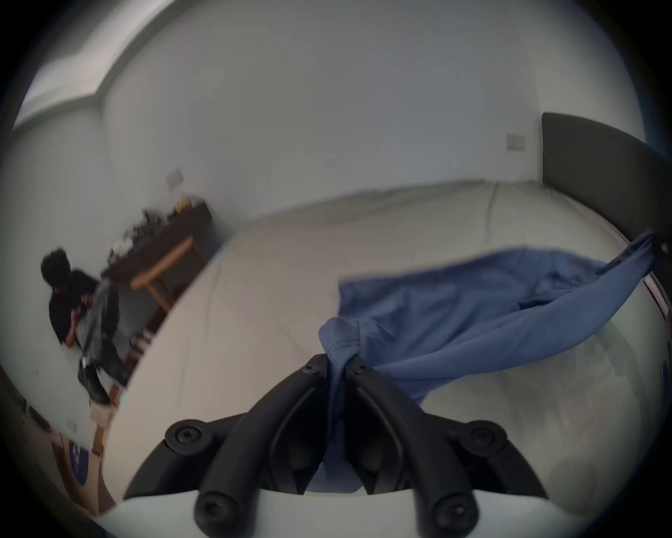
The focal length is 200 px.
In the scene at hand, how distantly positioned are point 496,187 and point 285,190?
116.8 centimetres

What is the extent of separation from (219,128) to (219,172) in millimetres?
273

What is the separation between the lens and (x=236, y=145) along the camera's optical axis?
0.888 meters

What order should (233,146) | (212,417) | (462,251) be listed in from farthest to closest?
(233,146), (462,251), (212,417)

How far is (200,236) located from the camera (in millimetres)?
1188

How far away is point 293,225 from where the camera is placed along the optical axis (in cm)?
86.1

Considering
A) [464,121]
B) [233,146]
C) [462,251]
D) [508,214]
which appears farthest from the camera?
[233,146]

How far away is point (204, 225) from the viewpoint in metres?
1.103

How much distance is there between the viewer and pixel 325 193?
41.71 inches

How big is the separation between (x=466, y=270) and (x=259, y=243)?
0.753 meters

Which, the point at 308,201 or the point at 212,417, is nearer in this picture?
the point at 212,417

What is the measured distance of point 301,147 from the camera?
90.2cm

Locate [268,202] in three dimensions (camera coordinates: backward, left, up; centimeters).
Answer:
(-110.3, 40.7, 40.5)

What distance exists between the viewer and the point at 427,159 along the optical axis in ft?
2.907

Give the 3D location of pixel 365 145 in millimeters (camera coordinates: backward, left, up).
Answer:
(-880, -147, 635)

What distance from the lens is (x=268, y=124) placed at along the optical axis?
821mm

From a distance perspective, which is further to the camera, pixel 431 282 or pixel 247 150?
pixel 247 150

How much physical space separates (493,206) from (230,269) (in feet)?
3.494

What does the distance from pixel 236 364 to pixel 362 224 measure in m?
0.593

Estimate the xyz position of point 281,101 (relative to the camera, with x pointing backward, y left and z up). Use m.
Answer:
(-0.744, 0.277, 0.855)

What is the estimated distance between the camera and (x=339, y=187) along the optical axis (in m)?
1.034

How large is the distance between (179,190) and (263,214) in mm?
696

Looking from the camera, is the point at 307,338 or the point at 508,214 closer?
the point at 307,338
